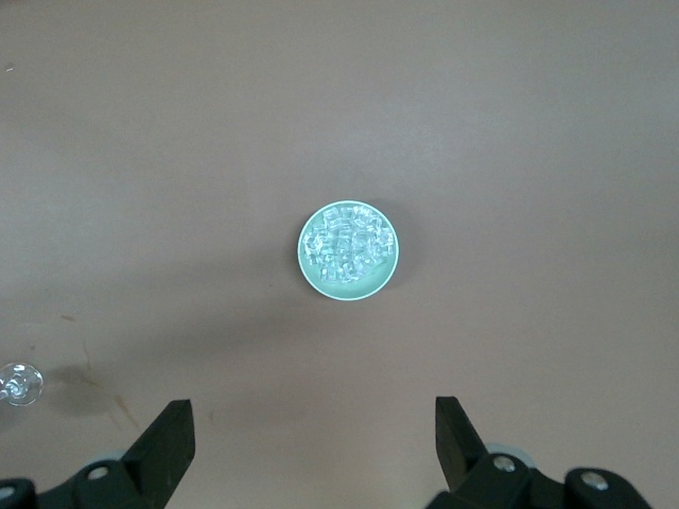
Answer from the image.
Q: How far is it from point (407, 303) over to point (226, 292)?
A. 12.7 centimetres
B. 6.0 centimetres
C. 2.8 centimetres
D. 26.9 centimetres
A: D.
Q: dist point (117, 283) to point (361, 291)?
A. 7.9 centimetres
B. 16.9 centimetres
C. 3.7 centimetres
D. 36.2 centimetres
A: D.
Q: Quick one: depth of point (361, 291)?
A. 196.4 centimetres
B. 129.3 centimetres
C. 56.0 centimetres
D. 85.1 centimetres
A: C.
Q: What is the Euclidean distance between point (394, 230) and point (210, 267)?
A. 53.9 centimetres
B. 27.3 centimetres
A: B.
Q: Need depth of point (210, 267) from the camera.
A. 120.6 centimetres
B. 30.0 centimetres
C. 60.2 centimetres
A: C.
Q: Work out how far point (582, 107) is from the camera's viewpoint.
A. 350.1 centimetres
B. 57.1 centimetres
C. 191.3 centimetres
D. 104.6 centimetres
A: B.
